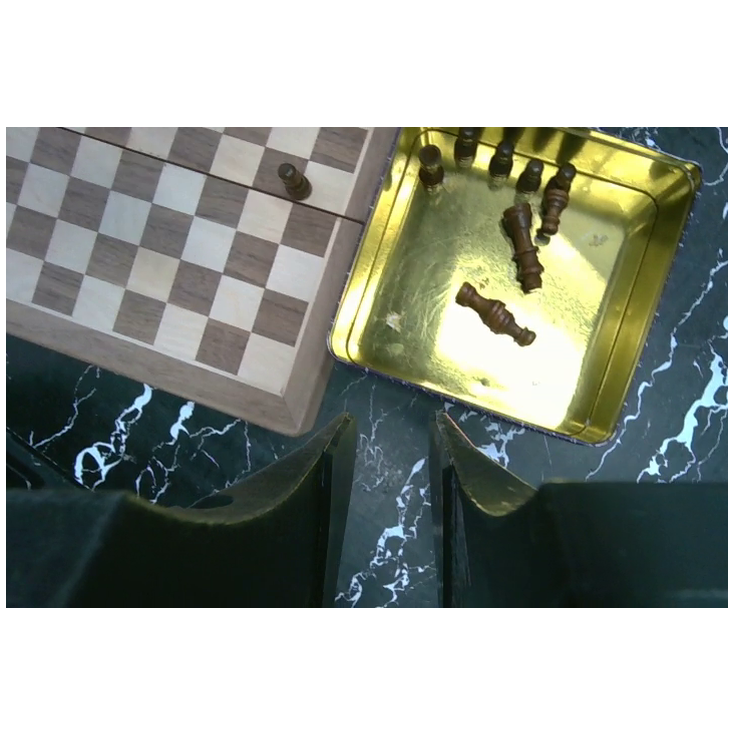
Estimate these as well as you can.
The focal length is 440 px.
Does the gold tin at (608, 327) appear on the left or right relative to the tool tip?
right
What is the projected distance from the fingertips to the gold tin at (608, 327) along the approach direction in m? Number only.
0.121
